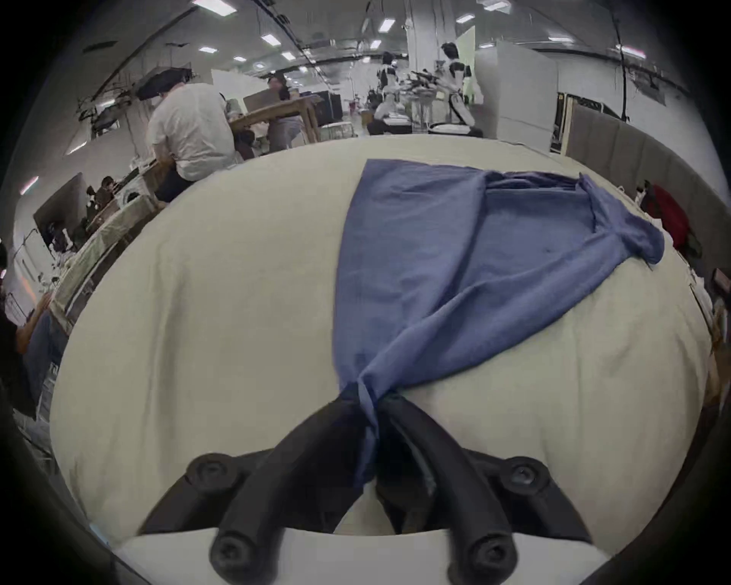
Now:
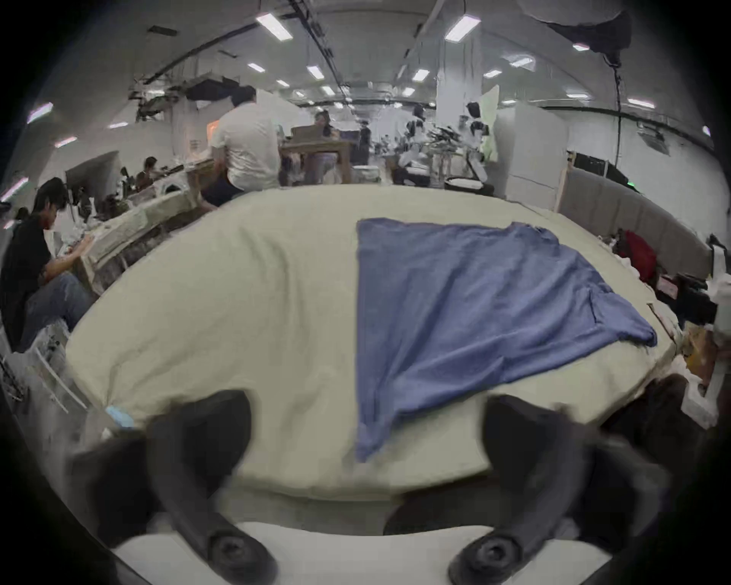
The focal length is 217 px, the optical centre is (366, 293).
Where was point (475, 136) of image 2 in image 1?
[456, 78]
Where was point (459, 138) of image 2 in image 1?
[438, 81]
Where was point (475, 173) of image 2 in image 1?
[460, 117]
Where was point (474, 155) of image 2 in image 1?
[457, 99]
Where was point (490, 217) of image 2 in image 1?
[500, 163]
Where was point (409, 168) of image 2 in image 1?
[387, 119]
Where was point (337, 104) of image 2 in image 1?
[302, 68]
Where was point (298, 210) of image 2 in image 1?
[228, 196]
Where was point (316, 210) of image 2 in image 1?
[249, 190]
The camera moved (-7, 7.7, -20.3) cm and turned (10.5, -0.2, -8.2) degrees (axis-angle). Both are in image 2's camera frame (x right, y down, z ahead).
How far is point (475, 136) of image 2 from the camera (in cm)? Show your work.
Same point in image 1: (456, 78)
Lens distortion: too large to triangulate
Estimated depth ≈ 212.1 cm
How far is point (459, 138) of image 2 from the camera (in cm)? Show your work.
Same point in image 1: (438, 81)
Lens distortion: too large to triangulate
Estimated depth ≈ 217.0 cm
